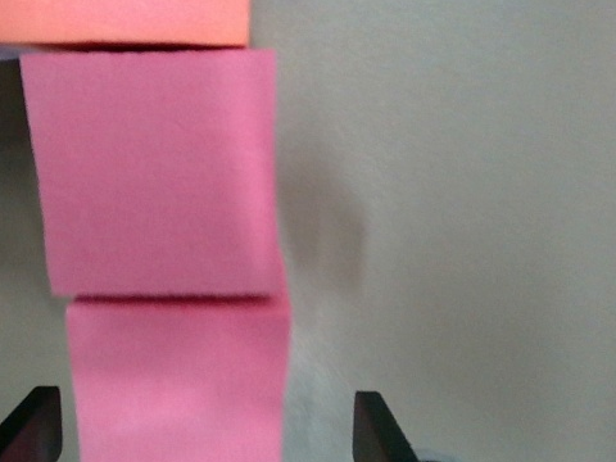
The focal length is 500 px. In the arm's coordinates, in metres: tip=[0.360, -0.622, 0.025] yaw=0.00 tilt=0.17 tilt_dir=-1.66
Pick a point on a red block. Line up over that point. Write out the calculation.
Red block: pixel (179, 398)
Spot straight below the gripper: (208, 416)
Offset right in the picture: about -0.006 m
Offset up in the picture: about 0.023 m
Picture right, in the arm's axes = (cos(yaw), sin(yaw)) = (cos(0.00), sin(0.00)) = (1.000, 0.000)
Picture up, in the arm's axes = (-sin(yaw), cos(yaw)) = (0.000, 1.000)
Move = offset right * picture right + offset up * picture up = -0.006 * (1.000, 0.000) + 0.023 * (0.000, 1.000) = (-0.006, 0.023) m
Target = tip + move = (0.360, -0.622) + (-0.006, 0.023) = (0.354, -0.599) m
Distance to move = sqrt((-0.006)^2 + 0.023^2) = 0.024 m
Already lined up (within 0.02 m)? 0.024 >= 0.02, so no
